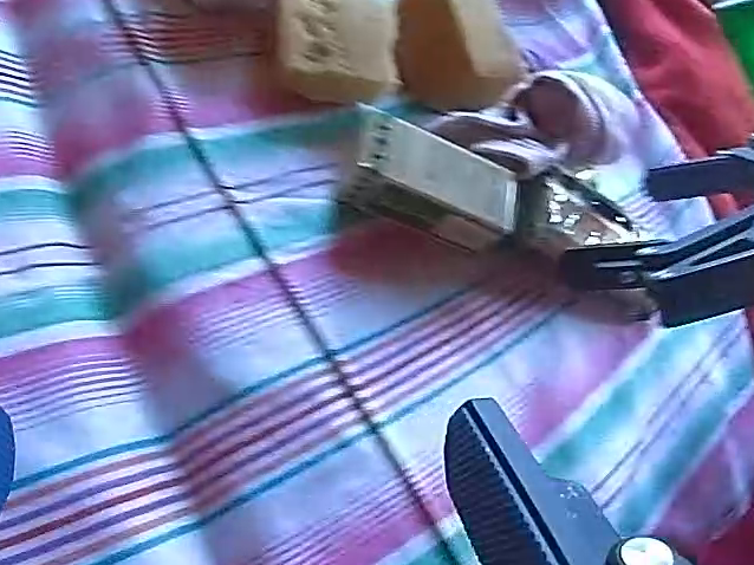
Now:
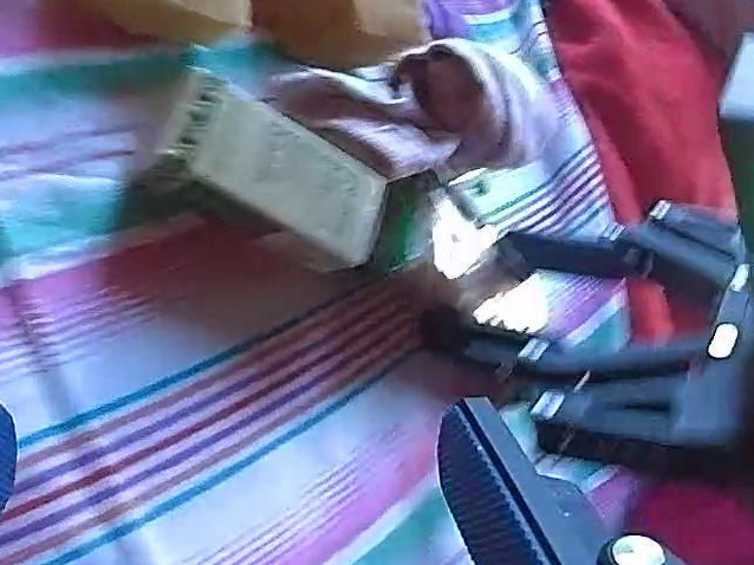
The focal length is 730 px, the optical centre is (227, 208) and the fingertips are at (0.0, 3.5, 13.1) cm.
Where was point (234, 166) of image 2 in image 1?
[412, 169]
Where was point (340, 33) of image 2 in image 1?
[464, 79]
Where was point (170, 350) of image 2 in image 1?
[387, 307]
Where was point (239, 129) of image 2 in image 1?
[410, 144]
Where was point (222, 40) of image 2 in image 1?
[379, 99]
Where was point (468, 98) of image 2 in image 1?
[568, 110]
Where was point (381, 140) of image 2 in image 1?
[509, 149]
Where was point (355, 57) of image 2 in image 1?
[478, 99]
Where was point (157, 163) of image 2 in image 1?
[355, 183]
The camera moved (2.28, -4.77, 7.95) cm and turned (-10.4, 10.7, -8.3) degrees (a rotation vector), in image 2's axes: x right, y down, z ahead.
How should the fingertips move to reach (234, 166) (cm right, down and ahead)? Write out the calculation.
In image 1: (412, 169)
Lens distortion: small
With the camera's turn undone = (412, 169) rotated by (10.4, -10.7, 8.3) degrees = (288, 54)
Shift in y = 54 - 166 = -112 px
Pixels from centre = 54 - 208 = -154 px
Depth = (focal length * move down - pixels from centre * move ahead) / shift = (730 * (-4.77) - (-154) * 7.95) / (-112) = (-3482.1 - (-1224.3)) / (-112) = -2257.8 / (-112) = 20.2 cm
Right of the camera = (x - centre x) * depth / focal length = (234 - 227) * 20.2 / 730 = 0.2 cm
Down from the camera = (y - centre y) * depth / focal length = (166 - 208) * 20.2 / 730 = -1.2 cm
From the fingertips = (right, down, depth) - fingertips = (0.2, -1.2, 20.2) - (0.0, 3.5, 13.1) = (0.2, -4.7, 7.1) cm
If I closed now, would that point be between the fingertips? no
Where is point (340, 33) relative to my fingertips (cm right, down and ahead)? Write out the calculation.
In image 1: (464, 79)
Lens distortion: small
With the camera's turn undone = (464, 79) rotated by (10.4, -10.7, 8.3) degrees = (353, -28)
Shift in y = -28 - 33 = -61 px
Pixels from centre = -28 - 208 = -236 px
Depth = (focal length * move down - pixels from centre * move ahead) / shift = (730 * (-4.77) - (-236) * 7.95) / (-61) = (-3482.1 - (-1876.2)) / (-61) = -1605.9 / (-61) = 26.3 cm
Right of the camera ~ 4.2 cm
Down from the camera ~ -6.5 cm
From the fingertips = (right, down, depth) - fingertips = (4.2, -6.5, 26.3) - (0.0, 3.5, 13.1) = (4.2, -10.0, 13.2) cm
If I closed now, would that point be between the fingertips? no
